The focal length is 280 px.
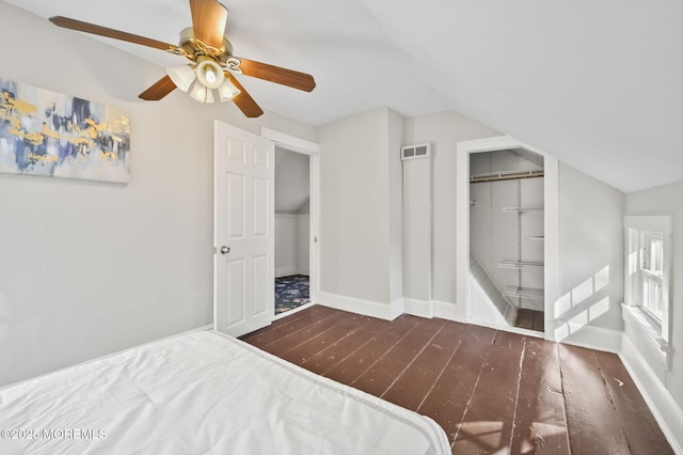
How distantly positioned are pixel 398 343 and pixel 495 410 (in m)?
1.02

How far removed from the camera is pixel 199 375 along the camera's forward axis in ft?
3.65

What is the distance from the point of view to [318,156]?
3.85 metres

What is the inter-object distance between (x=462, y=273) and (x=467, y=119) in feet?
5.71

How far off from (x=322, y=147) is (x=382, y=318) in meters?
2.34

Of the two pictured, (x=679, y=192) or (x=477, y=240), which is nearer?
(x=679, y=192)

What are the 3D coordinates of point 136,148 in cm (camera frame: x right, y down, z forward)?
(-166, -63, 227)

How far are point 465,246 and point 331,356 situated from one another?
1.88 m

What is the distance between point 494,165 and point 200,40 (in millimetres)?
3642

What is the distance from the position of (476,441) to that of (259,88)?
3.18 m

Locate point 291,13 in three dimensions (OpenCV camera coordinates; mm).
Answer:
(-309, -1332, 1747)

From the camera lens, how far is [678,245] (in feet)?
4.93

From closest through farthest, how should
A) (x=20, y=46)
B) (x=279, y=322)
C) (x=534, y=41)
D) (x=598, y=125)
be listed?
(x=534, y=41) → (x=598, y=125) → (x=20, y=46) → (x=279, y=322)

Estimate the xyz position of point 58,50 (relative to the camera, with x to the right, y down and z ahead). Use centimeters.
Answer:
(-192, -120, 191)

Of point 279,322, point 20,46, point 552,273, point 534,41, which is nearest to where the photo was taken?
point 534,41

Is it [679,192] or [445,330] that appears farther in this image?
[445,330]

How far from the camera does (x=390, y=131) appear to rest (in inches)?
130

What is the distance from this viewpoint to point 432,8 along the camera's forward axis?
1.02 m

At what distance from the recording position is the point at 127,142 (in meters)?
2.19

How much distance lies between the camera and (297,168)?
16.4ft

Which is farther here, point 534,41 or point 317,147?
point 317,147

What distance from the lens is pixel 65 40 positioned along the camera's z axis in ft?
6.35

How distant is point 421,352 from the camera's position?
2.44 meters
